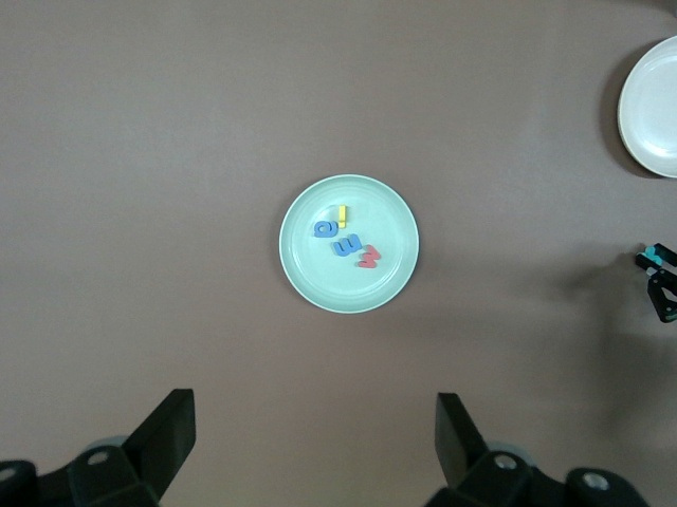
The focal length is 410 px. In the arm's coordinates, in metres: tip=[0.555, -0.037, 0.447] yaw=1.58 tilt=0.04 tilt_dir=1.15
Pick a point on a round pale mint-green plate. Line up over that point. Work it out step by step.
Round pale mint-green plate: at (328, 279)
Going straight down, the gripper lands at: (324, 268)
Gap right in the picture ~ 0.006 m
Gap up in the picture ~ -0.016 m
Picture right, in the arm's axes = (cos(yaw), sin(yaw)) = (cos(1.58), sin(1.58)) = (-0.009, 1.000)
Picture up, in the arm's axes = (-sin(yaw), cos(yaw)) = (-1.000, -0.009)
Move = gap right * picture right + gap up * picture up = 0.006 * (-0.009, 1.000) + (-0.016) * (-1.000, -0.009) = (0.016, 0.006) m
Goal = tip + move = (0.555, -0.037) + (0.016, 0.006) = (0.571, -0.031) m
Distance to move = sqrt(0.016**2 + 0.006**2) = 0.017 m
Lined up before moving (within 0.02 m)? 0.017 < 0.02, so yes
